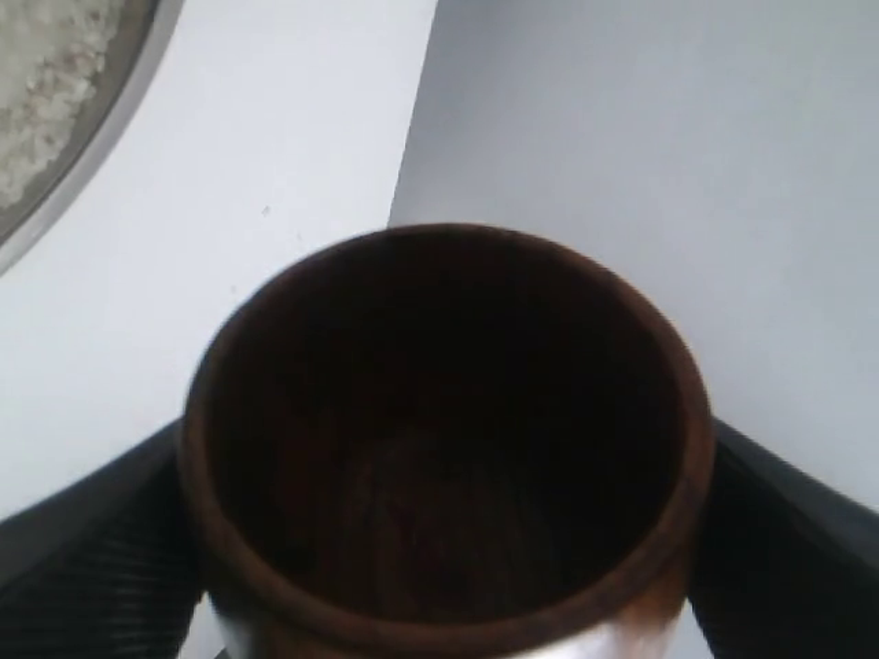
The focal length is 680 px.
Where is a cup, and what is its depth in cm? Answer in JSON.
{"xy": [447, 442], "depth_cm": 14.1}
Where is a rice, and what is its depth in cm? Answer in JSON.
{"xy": [52, 40], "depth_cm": 15.6}
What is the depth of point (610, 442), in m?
0.117
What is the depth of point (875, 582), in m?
0.067
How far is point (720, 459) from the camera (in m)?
0.092
